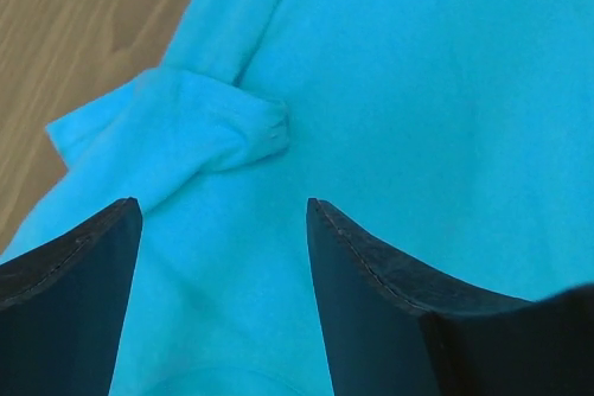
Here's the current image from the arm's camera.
(1) How far forward must the end effector still travel before its fingertips draw level with the turquoise cloth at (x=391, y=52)? Use cm. No need to be exact. Tell me briefly.
Solution: Roughly 13cm.
(2) sideways offset the turquoise cloth vs gripper
Use cm. No need to be exact. Tell me briefly.
Solution: Estimate: 9cm to the right.
